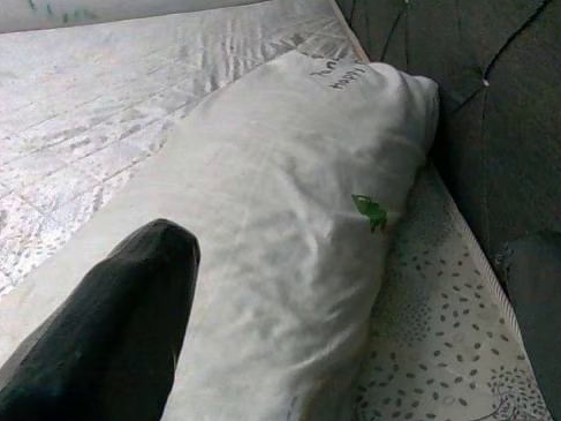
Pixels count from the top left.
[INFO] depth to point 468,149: 551 millimetres.
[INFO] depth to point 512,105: 441 millimetres.
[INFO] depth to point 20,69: 1171 millimetres.
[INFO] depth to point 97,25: 1344 millimetres.
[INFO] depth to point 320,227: 407 millimetres.
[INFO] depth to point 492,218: 513 millimetres.
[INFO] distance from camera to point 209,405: 323 millimetres.
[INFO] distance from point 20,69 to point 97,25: 270 millimetres.
